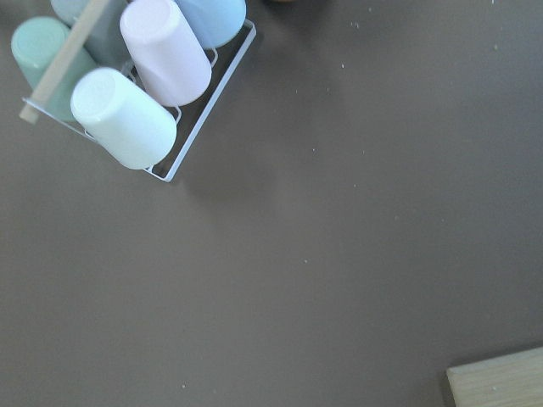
Q1. distance from camera to pixel (405, 346) in inches?
A1. 17.2 inches.

Q2. Tell me how far it is between pixel (8, 26) and pixel (405, 346). Report lengths in inches.
A2. 27.9 inches.

Q3. How far from the camera would you say pixel (398, 347) is in inches?
A3. 17.2 inches.

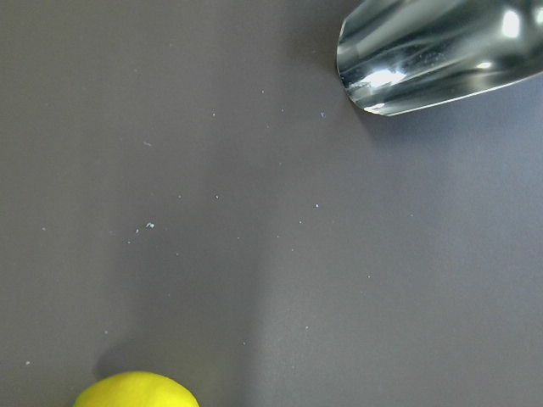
Q4. distance from camera to pixel (288, 249) in inches?
A4. 10.9 inches.

Q5. Tell me how far it is between pixel (88, 154) and pixel (288, 249). Report lengths in inches.
A5. 6.2 inches.

Q6. How far from the camera would you say pixel (88, 154) is in inches?
A6. 11.1 inches.

